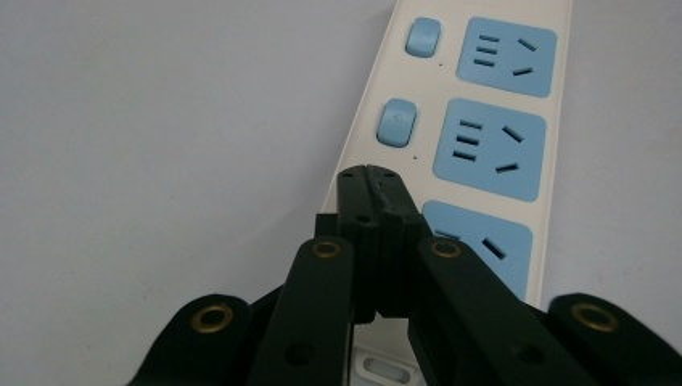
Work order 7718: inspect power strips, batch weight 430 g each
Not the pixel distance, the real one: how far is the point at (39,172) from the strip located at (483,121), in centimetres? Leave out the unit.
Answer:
19.1
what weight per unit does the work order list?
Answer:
The work order lists 430 g each.
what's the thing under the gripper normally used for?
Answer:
It's for plugging in several electrical devices at once.
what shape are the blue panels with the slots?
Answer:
They're roughly square with rounded corners.
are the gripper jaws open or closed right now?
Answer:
The gripper jaws are closed together.
